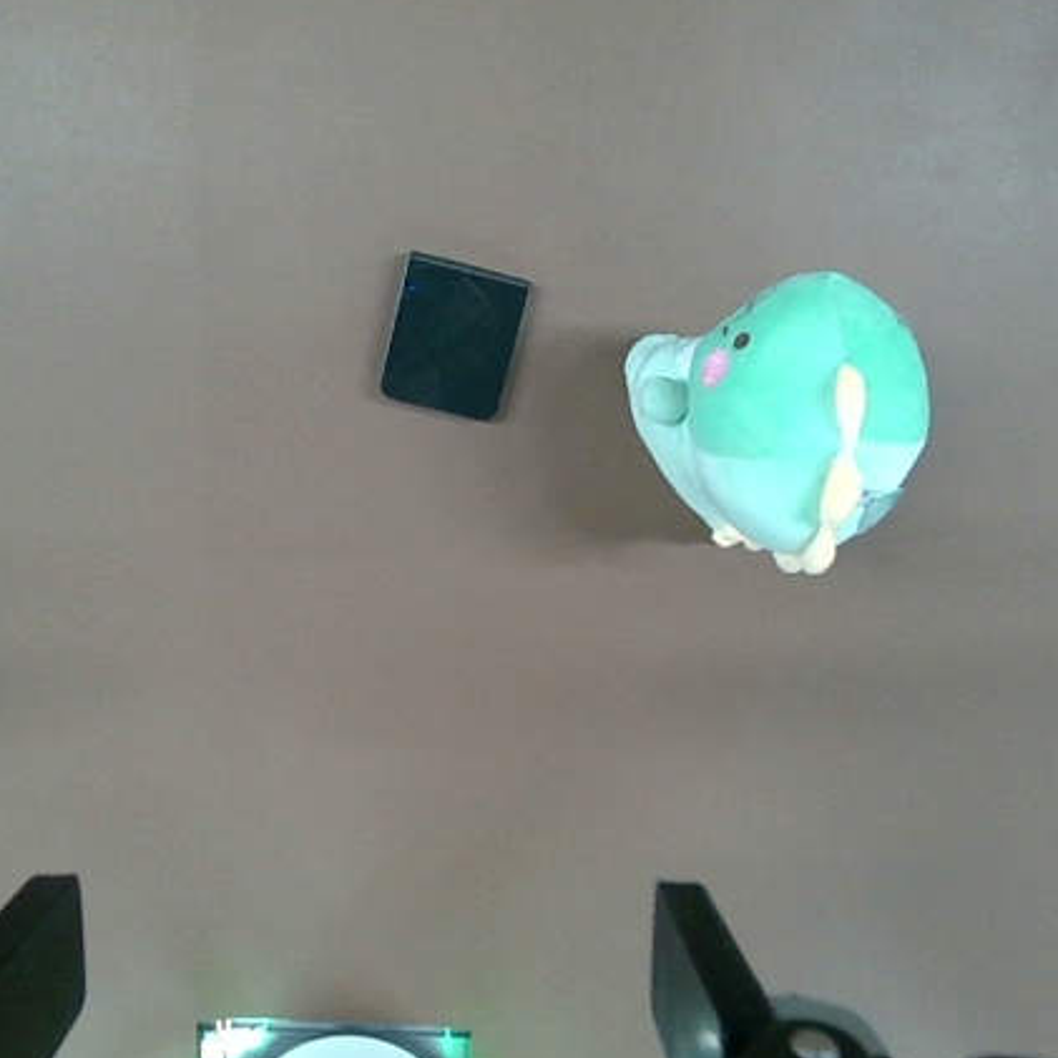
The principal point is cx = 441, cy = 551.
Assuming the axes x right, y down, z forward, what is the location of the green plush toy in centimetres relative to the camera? [14.6, -5.6, 41.5]
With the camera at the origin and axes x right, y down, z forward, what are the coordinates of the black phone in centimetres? [1.1, -13.6, 56.1]
